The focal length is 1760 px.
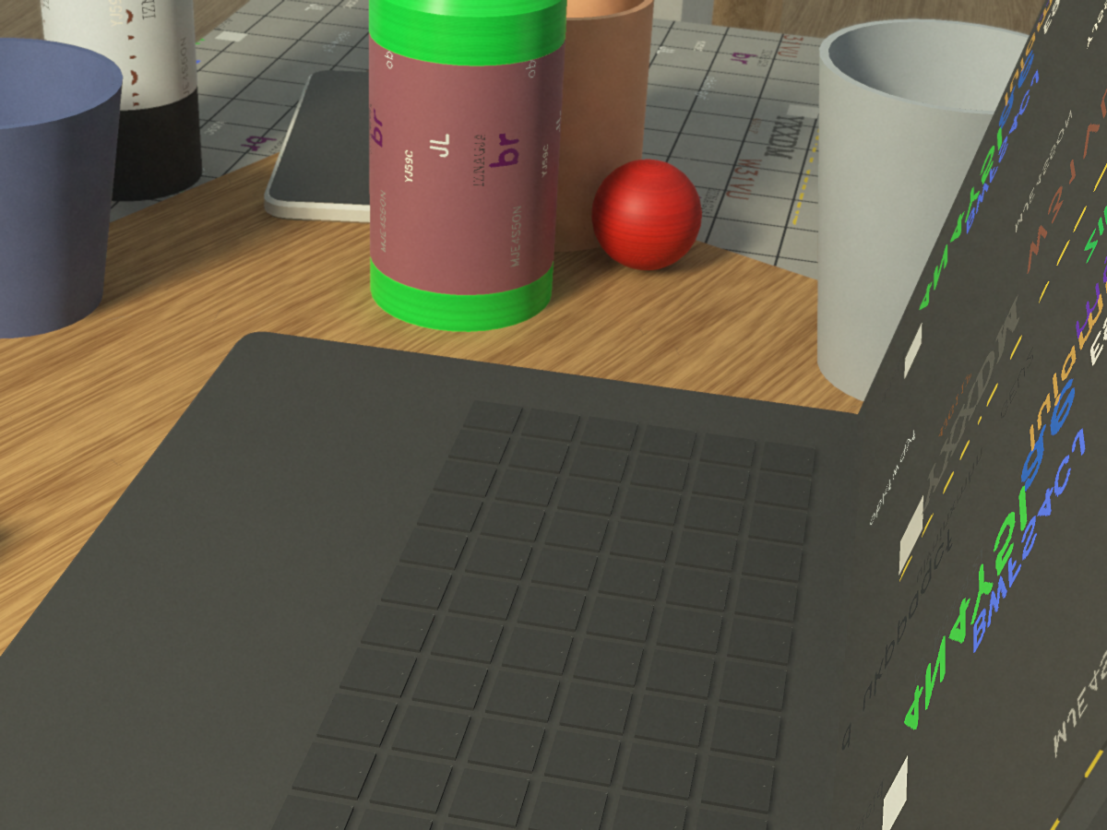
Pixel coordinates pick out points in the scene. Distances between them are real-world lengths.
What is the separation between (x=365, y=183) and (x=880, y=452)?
0.986ft

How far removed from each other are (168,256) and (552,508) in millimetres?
235

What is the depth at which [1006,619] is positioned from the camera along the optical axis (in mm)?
316

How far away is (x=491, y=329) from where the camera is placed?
64.3 centimetres

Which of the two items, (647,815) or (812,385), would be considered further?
(812,385)

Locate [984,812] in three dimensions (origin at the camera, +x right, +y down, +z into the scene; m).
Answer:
(0.071, 0.065, 0.289)

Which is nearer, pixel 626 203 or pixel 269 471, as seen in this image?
pixel 269 471

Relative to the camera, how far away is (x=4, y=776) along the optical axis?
414 mm

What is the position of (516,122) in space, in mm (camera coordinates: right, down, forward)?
(-13, -101, 605)

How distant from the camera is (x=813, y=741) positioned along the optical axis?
0.439m

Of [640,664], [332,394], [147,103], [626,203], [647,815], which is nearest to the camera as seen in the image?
[647,815]

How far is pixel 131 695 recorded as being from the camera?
44.1 centimetres

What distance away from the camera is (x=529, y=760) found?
1.398 ft

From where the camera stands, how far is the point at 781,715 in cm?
44.7

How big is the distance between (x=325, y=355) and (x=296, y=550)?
0.374ft

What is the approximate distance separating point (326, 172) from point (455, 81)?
0.524 feet

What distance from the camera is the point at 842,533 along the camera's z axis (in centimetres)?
51.9
